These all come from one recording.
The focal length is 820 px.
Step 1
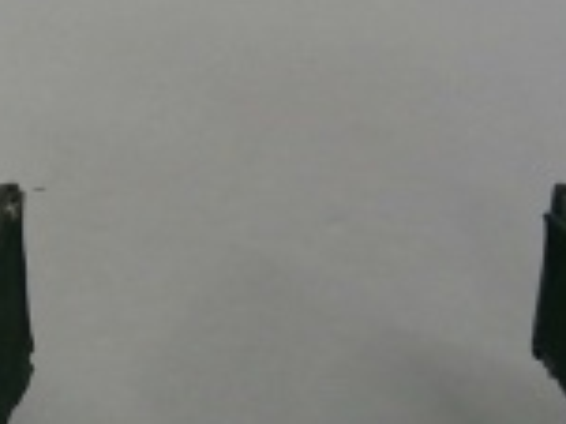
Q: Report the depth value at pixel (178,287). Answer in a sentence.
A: I'd estimate 13.3 cm.
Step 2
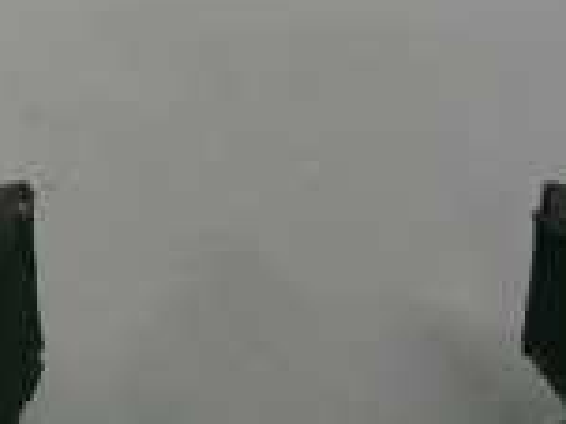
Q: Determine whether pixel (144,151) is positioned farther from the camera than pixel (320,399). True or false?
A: true
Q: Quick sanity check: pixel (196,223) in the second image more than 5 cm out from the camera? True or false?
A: true
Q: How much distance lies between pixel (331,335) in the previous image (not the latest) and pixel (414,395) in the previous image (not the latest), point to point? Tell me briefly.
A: Looks like 1.5 cm.
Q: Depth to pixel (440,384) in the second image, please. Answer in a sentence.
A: I'd estimate 12.0 cm.
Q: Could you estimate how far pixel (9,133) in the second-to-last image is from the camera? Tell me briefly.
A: Approximately 14.9 cm.
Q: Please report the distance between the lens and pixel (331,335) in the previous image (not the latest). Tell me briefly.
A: Around 12.9 cm.
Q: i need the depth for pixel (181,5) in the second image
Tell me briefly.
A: Approximately 15.6 cm.
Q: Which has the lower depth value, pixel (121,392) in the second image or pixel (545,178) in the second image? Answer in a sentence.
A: The closer one is pixel (121,392) in the second image.
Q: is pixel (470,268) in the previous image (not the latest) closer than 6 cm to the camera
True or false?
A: false
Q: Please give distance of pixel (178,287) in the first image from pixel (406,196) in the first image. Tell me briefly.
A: Best guess: 4.2 cm.
